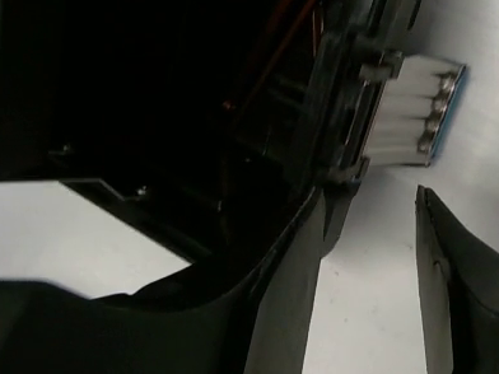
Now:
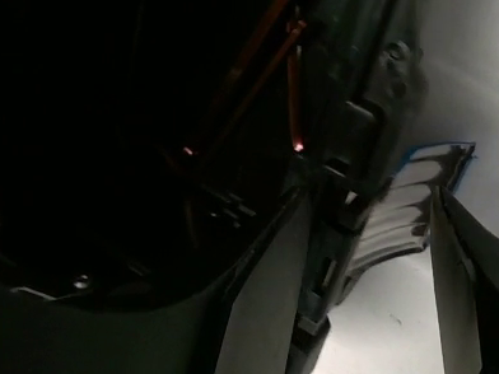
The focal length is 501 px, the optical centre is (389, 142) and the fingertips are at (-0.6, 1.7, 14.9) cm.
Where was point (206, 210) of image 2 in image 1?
[240, 158]
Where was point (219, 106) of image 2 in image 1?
[255, 61]
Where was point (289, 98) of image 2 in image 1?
[313, 47]
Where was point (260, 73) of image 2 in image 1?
[289, 27]
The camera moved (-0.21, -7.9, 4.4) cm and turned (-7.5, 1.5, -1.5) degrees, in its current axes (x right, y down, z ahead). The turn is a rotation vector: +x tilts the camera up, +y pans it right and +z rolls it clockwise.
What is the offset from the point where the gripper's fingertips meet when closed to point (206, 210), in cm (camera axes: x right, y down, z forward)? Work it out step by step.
Match in image 1: (240, 158)
Lens distortion: small
Without the rotation = (240, 158) rotated by (7.5, -1.5, 1.5) degrees = (225, 88)
Parallax in y = 88 − 210 = -122 px
Pixels from centre = 88 − 142 = -54 px
Depth = (focal length × move down − pixels from centre × move ahead) / parallax = (501 × (-7.9) − (-54) × 4.4) / (-122) = (-3957.9 − (-237.6)) / (-122) = -3720.3 / (-122) = 30.5 cm
Right of the camera = (x − centre x) × depth / focal length = (206 − 389) × 30.5 / 501 = -11.1 cm
Down from the camera = (y − centre y) × depth / focal length = (210 − 142) × 30.5 / 501 = 4.1 cm
Offset = (right, down, depth) − fingertips = (-11.1, 4.1, 30.5) − (-0.6, 1.7, 14.9) = (-10.5, 2.4, 15.6) cm
Is that point where the fingertips would close? no
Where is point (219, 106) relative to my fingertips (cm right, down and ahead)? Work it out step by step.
Match in image 1: (255, 61)
Lens distortion: small
Without the rotation = (255, 61) rotated by (7.5, -1.5, 1.5) degrees = (240, -13)
Parallax in y = -13 − 106 = -119 px
Pixels from centre = -13 − 142 = -155 px
Depth = (focal length × move down − pixels from centre × move ahead) / parallax = (501 × (-7.9) − (-155) × 4.4) / (-119) = (-3957.9 − (-682)) / (-119) = -3275.9 / (-119) = 27.5 cm
Right of the camera = (x − centre x) × depth / focal length = (219 − 389) × 27.5 / 501 = -9.3 cm
Down from the camera = (y − centre y) × depth / focal length = (106 − 142) × 27.5 / 501 = -2.0 cm
Offset = (right, down, depth) − fingertips = (-9.3, -2.0, 27.5) − (-0.6, 1.7, 14.9) = (-8.7, -3.7, 12.6) cm
Is that point where the fingertips would close? no
